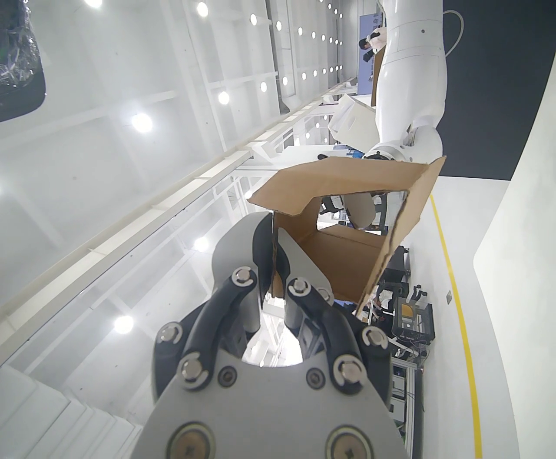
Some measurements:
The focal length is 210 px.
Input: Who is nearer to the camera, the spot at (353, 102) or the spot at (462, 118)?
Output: spot at (462, 118)
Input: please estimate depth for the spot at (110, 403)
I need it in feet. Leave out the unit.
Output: 14.4
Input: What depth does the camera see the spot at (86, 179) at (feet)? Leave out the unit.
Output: 12.7
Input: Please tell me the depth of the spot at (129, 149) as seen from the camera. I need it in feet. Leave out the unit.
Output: 14.5
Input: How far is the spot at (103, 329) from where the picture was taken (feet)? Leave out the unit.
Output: 13.8
